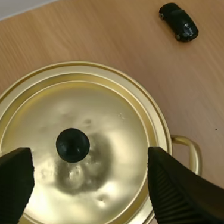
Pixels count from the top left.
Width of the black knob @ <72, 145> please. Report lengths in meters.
About 0.025 m.
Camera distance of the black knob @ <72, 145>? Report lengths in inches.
About 6.9 in.
